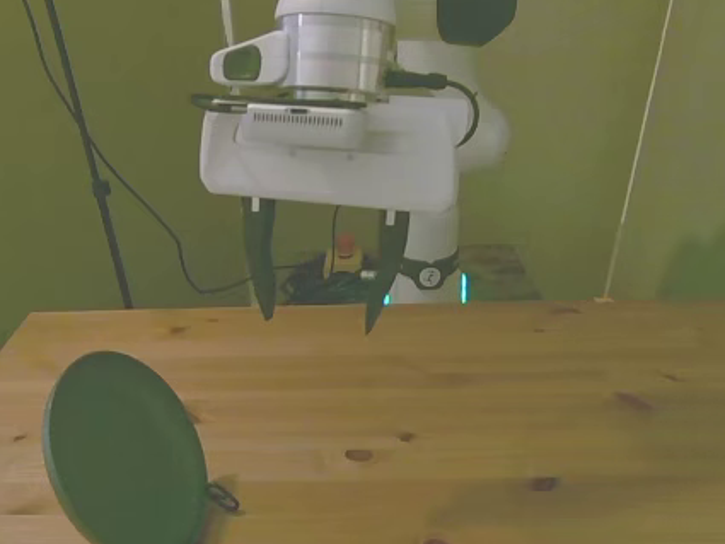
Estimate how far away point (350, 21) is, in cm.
43.7
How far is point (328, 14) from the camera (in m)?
0.450
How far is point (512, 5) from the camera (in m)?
0.505
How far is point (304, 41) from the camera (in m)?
0.443
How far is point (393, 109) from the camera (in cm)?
46.3
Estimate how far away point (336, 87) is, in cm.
44.9
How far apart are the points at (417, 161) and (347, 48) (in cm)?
8.8
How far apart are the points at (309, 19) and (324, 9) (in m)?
0.012
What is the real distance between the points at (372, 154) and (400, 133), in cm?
2.4
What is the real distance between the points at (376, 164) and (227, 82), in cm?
12.2
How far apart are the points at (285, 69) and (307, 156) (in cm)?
6.2
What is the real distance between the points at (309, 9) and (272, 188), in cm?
12.6
